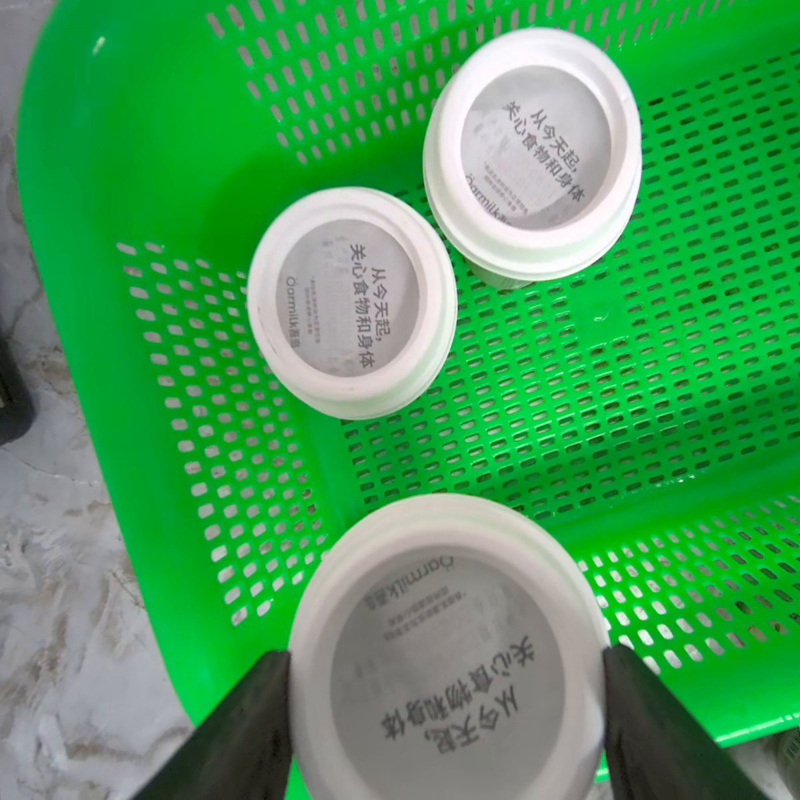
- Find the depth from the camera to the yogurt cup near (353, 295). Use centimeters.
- 14.6 cm
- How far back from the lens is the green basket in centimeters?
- 21.7 cm
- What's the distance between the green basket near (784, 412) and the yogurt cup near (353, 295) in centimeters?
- 20.9 cm
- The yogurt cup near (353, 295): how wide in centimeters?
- 6.7 cm
